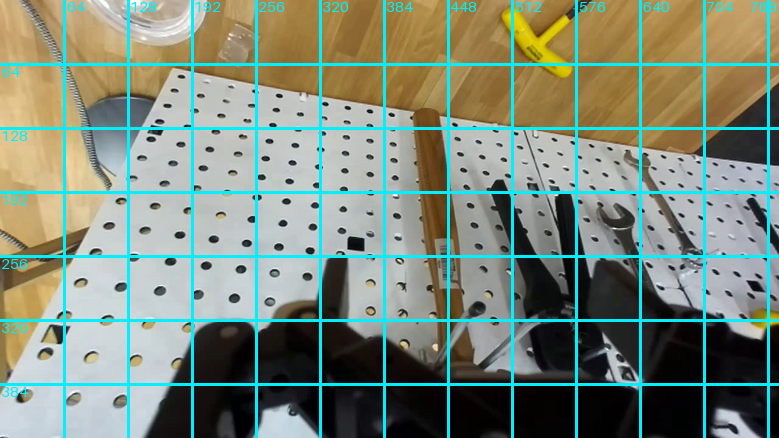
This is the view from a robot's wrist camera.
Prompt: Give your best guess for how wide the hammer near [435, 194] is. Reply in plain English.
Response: Maybe 27 millimeters.

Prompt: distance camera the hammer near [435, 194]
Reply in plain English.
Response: Roughly 395 millimeters.

